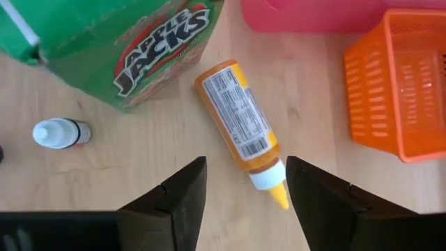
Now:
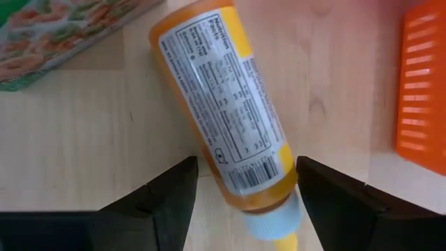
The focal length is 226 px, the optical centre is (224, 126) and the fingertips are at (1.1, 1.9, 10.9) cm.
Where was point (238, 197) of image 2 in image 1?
[247, 162]
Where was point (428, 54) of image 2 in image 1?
[357, 76]
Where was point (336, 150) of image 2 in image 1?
[311, 142]
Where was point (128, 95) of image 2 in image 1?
[182, 112]
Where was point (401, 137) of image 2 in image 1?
[354, 129]
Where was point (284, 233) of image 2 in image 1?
[275, 184]
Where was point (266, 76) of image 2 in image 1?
[258, 96]
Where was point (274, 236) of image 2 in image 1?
[269, 186]
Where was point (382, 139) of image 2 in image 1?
[342, 132]
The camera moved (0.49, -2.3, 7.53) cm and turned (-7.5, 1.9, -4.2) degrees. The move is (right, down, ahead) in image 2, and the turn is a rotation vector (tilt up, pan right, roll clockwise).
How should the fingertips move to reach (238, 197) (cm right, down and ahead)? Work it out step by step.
Same point in image 1: (247, 162)
Lens distortion: small
With the camera's turn undone = (247, 162) rotated by (7.5, -1.9, 4.2) degrees = (238, 133)
Shift in y = 133 - 197 = -64 px
Pixels from centre = 133 - 126 = 7 px
Depth = (focal length × move down - pixels from centre × move ahead) / shift = (226 × (-2.3) - 7 × 7.53) / (-64) = (-519.8 - 52.71) / (-64) = -572.51 / (-64) = 8.9 cm
Right of the camera = (x - centre x) × depth / focal length = (238 - 224) × 8.9 / 226 = 0.6 cm
Down from the camera = (y - centre y) × depth / focal length = (197 - 126) × 8.9 / 226 = 2.8 cm
From the fingertips = (right, down, depth) - fingertips = (0.6, 2.8, 8.9) - (1.1, 1.9, 10.9) = (-0.5, 0.9, -2.0) cm
Between the fingers? yes
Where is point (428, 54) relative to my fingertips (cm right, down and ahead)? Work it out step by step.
Same point in image 1: (357, 76)
Lens distortion: small
With the camera's turn undone = (357, 76) rotated by (7.5, -1.9, 4.2) degrees = (356, 55)
Shift in x = 356 - 428 = -72 px
Pixels from centre = 356 - 224 = 132 px
Depth = (focal length × move right - pixels from centre × move ahead) / shift = (226 × 0.49 - 132 × 7.53) / (-72) = (110.74 - 993.96) / (-72) = -883.22 / (-72) = 12.3 cm
Right of the camera ≈ 11.3 cm
Down from the camera ≈ -4.0 cm
From the fingertips = (right, down, depth) - fingertips = (11.3, -4.0, 12.3) - (1.1, 1.9, 10.9) = (10.2, -5.9, 1.4) cm
Between the fingers? no
